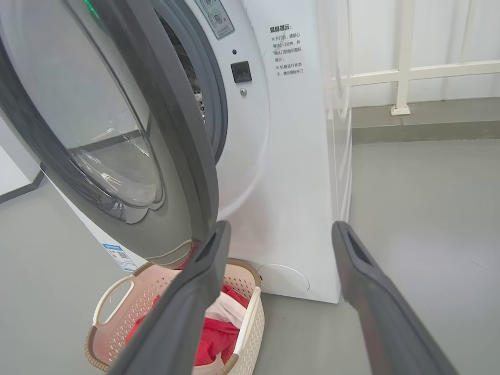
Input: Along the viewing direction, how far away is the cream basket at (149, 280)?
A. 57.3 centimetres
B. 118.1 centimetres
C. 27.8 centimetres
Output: A.
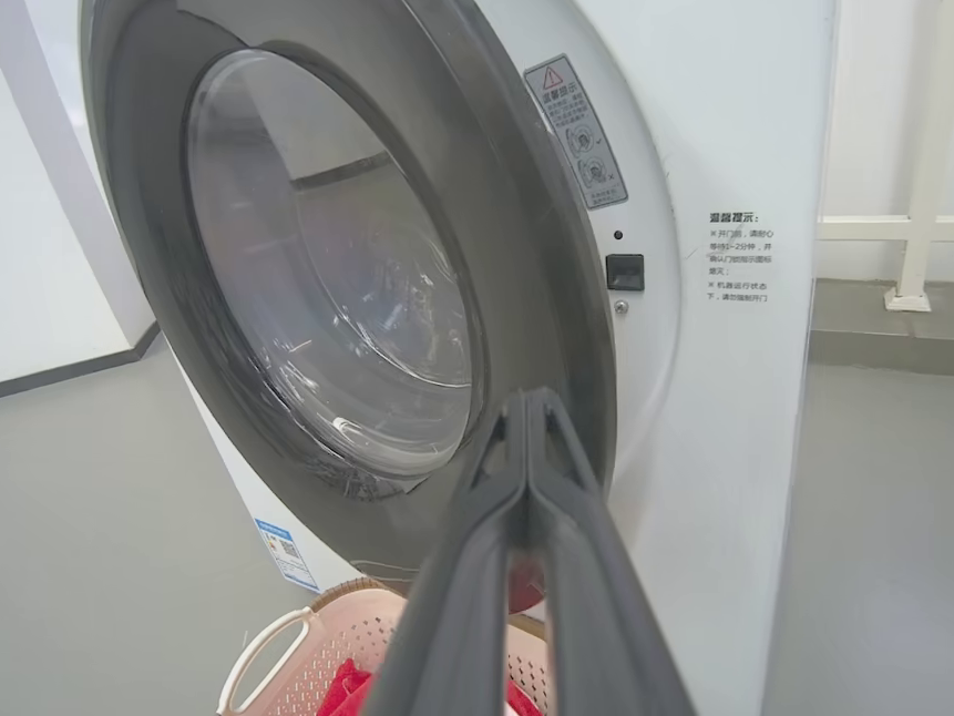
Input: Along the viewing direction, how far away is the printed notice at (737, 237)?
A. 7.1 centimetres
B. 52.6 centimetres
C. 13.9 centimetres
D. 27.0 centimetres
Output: D.
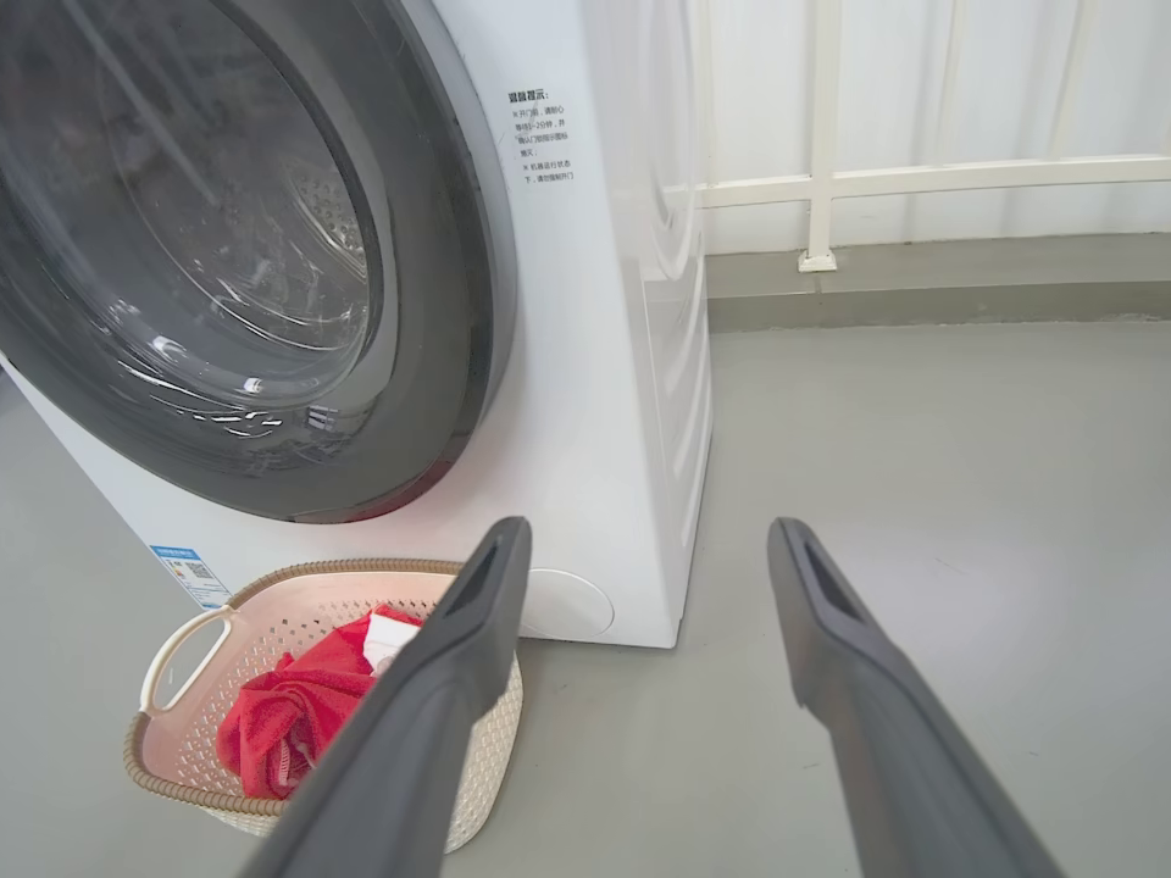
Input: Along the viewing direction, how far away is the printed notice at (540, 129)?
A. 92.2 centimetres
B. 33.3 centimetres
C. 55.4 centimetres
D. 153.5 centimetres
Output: B.
